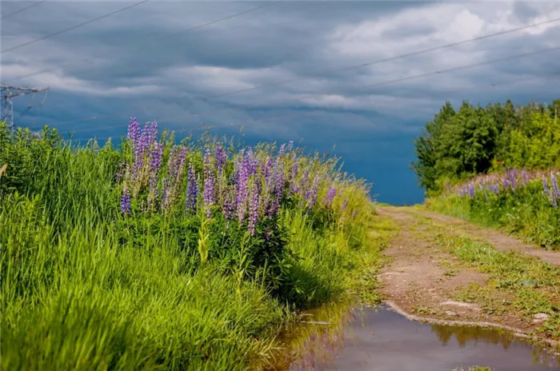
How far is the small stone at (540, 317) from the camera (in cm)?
611.3
